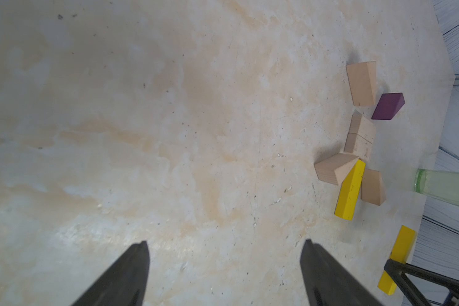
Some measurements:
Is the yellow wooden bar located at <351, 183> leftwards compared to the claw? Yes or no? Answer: No.
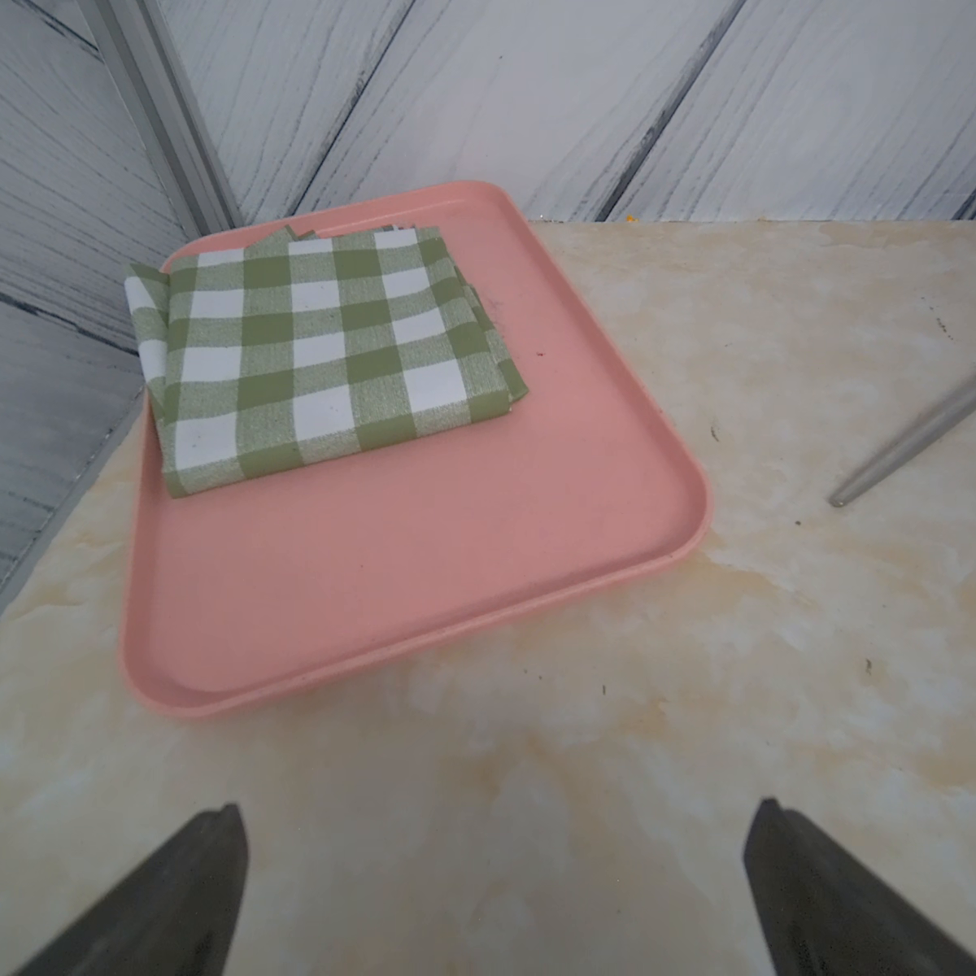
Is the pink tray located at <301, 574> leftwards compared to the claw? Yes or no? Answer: Yes.
